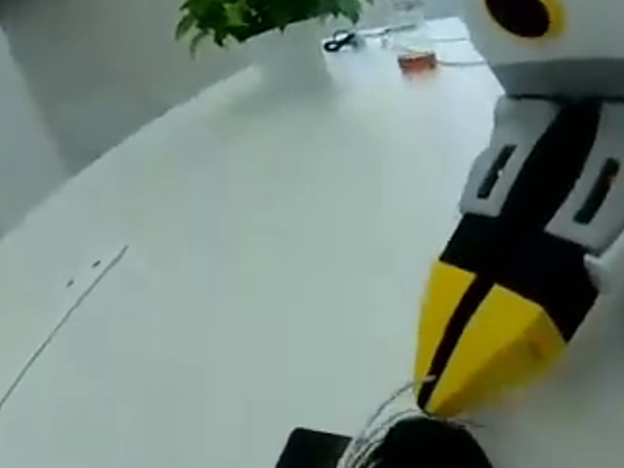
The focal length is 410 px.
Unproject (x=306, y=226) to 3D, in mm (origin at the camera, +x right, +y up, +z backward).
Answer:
(-4, 6, -293)

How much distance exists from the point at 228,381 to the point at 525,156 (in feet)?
0.54

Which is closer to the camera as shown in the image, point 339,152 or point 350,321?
point 350,321

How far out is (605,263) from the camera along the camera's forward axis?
0.09 meters

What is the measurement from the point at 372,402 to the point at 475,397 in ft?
0.18

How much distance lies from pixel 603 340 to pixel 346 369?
0.386ft

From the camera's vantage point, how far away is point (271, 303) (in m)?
0.23

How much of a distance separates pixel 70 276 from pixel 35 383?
15.6 cm

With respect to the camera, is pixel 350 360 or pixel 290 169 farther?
pixel 290 169

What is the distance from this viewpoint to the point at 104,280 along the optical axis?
0.33 m

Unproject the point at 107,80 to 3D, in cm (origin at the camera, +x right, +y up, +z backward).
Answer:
(-146.4, 116.2, -258.2)

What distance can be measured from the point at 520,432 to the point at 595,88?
0.13 metres

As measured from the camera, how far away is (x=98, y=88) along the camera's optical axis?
2.64 m

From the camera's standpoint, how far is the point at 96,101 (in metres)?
2.69

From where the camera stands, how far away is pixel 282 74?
77.3 cm

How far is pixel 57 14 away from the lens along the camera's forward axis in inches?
91.51

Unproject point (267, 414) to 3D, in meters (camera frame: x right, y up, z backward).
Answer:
(-0.019, -0.076, -0.162)

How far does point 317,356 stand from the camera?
0.608 ft

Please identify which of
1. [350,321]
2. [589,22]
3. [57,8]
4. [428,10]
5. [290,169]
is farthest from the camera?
[57,8]

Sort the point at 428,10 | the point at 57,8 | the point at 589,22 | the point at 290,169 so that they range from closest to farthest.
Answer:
the point at 589,22 < the point at 290,169 < the point at 428,10 < the point at 57,8

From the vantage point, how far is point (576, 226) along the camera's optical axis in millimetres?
104

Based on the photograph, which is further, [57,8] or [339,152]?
[57,8]

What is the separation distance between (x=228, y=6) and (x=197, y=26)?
0.329ft
